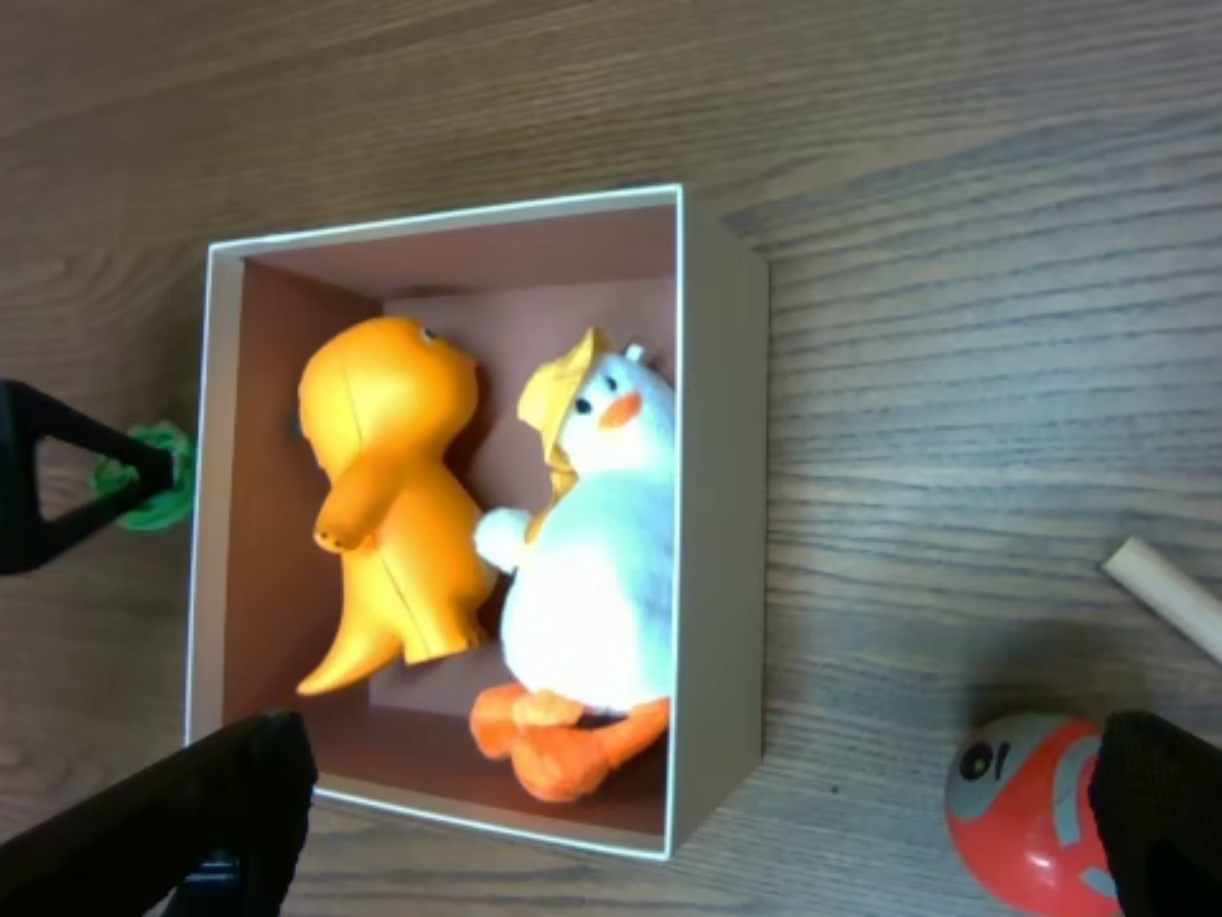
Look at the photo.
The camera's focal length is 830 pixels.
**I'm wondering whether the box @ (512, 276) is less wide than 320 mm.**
yep

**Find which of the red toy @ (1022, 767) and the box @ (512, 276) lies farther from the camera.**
the box

